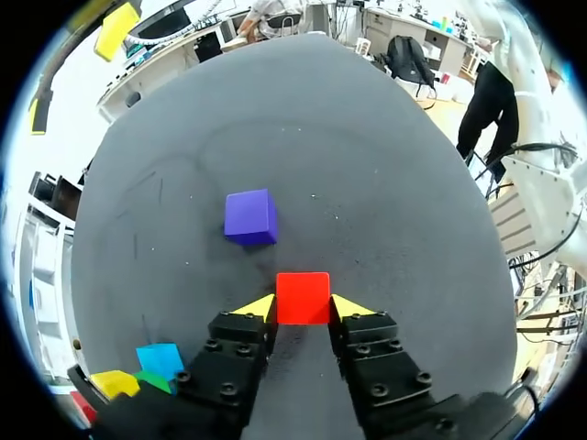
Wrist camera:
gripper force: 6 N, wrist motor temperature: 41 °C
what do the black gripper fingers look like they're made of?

they look like black plastic held together with screws.

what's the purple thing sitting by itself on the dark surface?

it's a plain purple cube or block.

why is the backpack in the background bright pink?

it isn't pink, the backpack is black.

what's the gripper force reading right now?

6 N

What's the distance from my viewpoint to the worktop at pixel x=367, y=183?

about 15.8 cm

